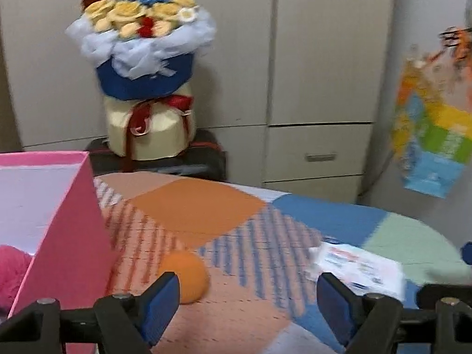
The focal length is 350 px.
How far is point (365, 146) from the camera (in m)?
1.055
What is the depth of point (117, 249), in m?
0.314
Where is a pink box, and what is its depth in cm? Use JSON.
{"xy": [31, 202], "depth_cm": 24.9}
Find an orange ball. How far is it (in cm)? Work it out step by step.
Position in the image: (185, 264)
Opposite edges: (169, 252), (202, 295)
Span in pixels = sqrt((202 - 169)^2 + (295 - 252)^2) = 54 px
True span ≈ 4.2 cm
Distance = focal length * true span / span in pixels = 350 * 4.2 / 54 = 27.2 cm
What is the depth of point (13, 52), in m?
0.671
